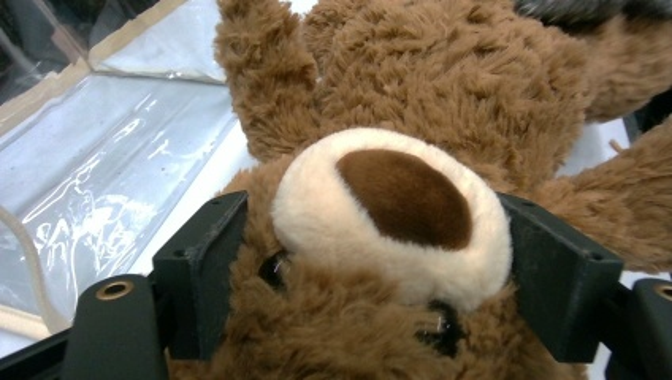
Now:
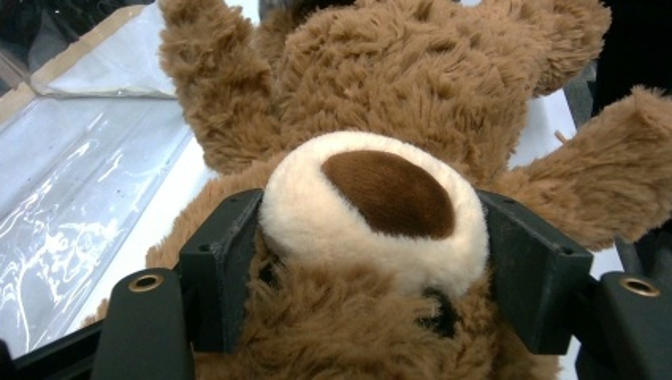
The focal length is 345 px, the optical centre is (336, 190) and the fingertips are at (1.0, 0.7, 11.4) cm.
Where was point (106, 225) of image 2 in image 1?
[148, 203]
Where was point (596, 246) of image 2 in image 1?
[652, 267]
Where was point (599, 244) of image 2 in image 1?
[656, 266]
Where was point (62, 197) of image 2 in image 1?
[110, 170]
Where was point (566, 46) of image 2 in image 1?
[633, 70]
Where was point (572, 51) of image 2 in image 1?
[640, 77]
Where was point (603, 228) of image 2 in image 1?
[659, 248]
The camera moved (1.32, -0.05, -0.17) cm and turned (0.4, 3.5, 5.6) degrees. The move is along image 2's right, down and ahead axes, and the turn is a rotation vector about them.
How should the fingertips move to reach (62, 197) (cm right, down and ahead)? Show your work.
Match in image 1: (110, 170)
Lens distortion: small
Without the rotation = (110, 170) rotated by (-0.4, -3.5, -5.6) degrees = (78, 196)
Shift in x = 78 - 62 = 16 px
Pixels from centre = 78 - 336 = -258 px
Depth = (focal length · move right - pixels from centre · move ahead) / shift = (345 · 1.32 - (-258) · (-0.17)) / 16 = (455.4 - 43.86) / 16 = 411.54 / 16 = 25.7 cm
Right of the camera ≈ -20.6 cm
Down from the camera ≈ 0.5 cm
From the fingertips = (right, down, depth) - fingertips = (-20.6, 0.5, 25.7) - (1.0, 0.7, 11.4) = (-21.6, -0.2, 14.3) cm
If I closed now, would that point be between the fingertips? no
